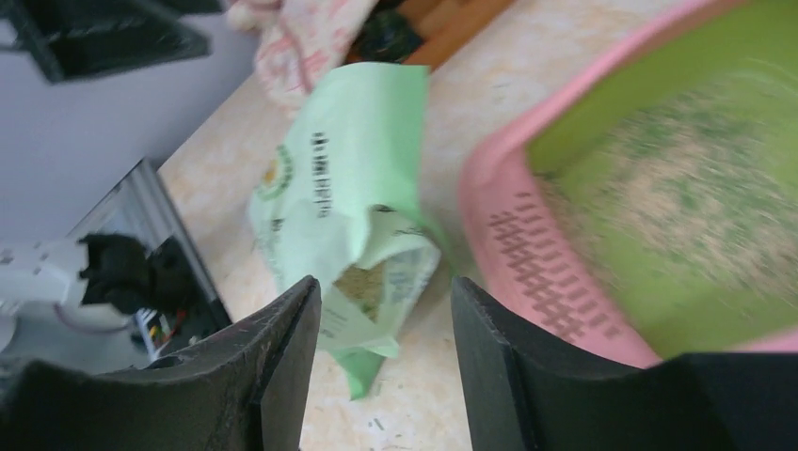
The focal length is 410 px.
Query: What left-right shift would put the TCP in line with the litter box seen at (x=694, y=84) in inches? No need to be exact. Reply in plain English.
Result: I'd say 12 in right.
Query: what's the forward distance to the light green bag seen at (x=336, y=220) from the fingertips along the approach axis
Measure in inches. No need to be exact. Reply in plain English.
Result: 5 in from the fingertips.
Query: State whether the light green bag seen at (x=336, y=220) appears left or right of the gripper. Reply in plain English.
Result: Going by the photo, left.
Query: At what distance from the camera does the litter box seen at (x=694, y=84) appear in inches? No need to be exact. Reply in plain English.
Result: Its depth is about 16 in.
